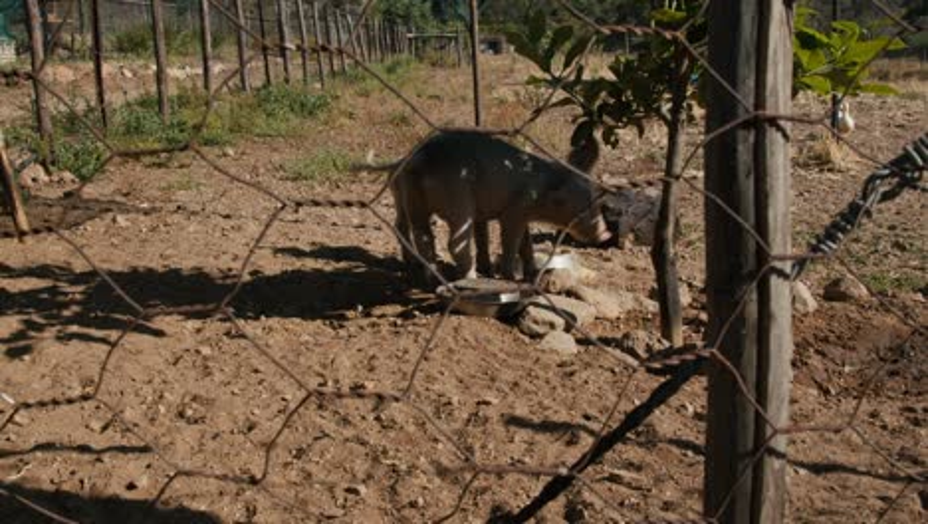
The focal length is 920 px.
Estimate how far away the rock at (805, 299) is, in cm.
458.6
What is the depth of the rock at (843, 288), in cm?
477.3
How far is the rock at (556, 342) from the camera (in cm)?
408.6
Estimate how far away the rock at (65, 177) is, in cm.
719.9
